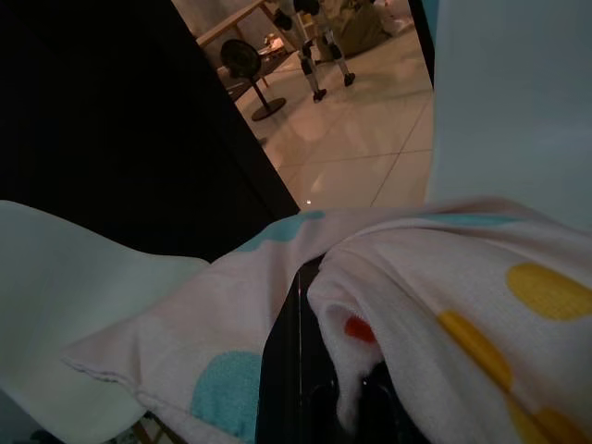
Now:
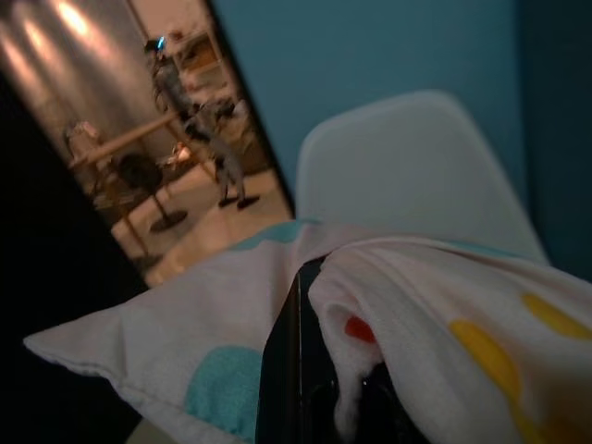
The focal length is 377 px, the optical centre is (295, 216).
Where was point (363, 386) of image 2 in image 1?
on the gripper
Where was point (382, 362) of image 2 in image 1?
on the gripper
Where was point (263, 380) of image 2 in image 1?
on the gripper
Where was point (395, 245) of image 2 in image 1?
on the gripper
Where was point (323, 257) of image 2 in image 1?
on the gripper
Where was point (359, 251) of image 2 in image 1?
on the gripper
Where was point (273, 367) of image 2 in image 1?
on the gripper
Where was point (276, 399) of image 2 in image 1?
on the gripper
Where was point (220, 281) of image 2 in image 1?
moved
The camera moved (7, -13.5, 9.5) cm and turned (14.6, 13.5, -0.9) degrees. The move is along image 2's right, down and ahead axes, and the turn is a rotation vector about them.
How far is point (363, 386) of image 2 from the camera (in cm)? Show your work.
In image 1: it moves with the camera, so can't triangulate
Estimated depth ≈ 5.9 cm
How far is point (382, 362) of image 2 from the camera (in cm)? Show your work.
In image 1: it moves with the camera, so can't triangulate
Estimated depth ≈ 6.2 cm
